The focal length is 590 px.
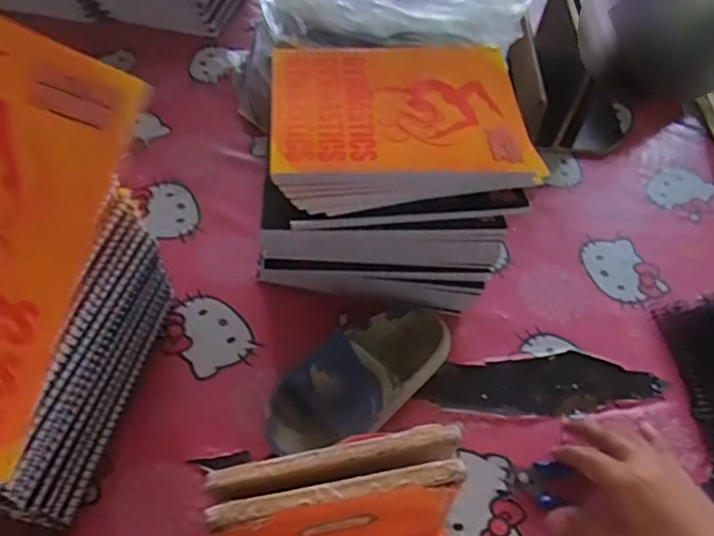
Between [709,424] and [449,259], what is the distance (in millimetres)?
259

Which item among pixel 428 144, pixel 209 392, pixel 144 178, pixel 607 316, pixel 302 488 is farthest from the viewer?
pixel 144 178

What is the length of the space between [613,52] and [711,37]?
0.116m

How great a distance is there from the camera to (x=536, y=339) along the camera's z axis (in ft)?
1.793

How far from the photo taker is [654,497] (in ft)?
1.243

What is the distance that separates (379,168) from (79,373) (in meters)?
0.250

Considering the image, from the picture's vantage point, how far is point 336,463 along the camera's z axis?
35.9 cm

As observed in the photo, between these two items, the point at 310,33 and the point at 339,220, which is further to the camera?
the point at 310,33

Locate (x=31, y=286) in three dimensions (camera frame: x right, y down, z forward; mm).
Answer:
(-149, 8, 271)

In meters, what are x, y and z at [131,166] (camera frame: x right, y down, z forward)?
(-0.246, -0.110, 0.644)

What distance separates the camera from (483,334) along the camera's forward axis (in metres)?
0.546

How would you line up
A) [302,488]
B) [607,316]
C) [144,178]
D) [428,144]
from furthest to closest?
[144,178]
[607,316]
[428,144]
[302,488]

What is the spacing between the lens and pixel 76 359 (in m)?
0.385

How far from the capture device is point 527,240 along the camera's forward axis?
614 millimetres

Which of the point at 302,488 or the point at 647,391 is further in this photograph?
the point at 647,391

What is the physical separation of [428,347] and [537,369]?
0.333 feet

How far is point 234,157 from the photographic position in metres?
0.665

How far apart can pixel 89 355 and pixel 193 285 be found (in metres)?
0.171

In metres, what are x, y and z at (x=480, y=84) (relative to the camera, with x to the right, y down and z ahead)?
(0.102, -0.152, 0.490)

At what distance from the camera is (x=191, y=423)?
18.97 inches

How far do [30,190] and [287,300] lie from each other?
0.302 metres

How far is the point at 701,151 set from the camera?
0.724 metres

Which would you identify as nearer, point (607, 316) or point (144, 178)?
point (607, 316)
